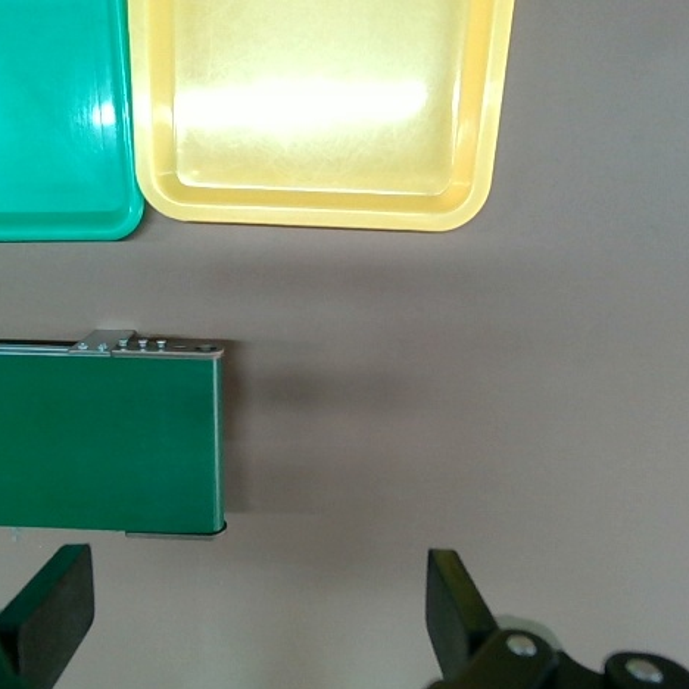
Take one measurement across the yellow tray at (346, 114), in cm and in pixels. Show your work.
Actual size ≈ 26.4 cm
Edge pixels: (134, 115), (498, 115)
Apparent size = 498 - 134 = 364 px
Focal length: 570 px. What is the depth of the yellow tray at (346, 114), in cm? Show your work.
Distance from the camera = focal length · actual size / apparent size = 570 · 26.4 / 364 = 41.3 cm
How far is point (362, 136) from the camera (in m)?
0.438
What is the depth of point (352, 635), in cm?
58.0
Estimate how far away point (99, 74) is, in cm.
42.8
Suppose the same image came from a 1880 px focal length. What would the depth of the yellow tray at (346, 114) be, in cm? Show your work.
Distance from the camera = focal length · actual size / apparent size = 1880 · 26.4 / 364 = 136.4 cm
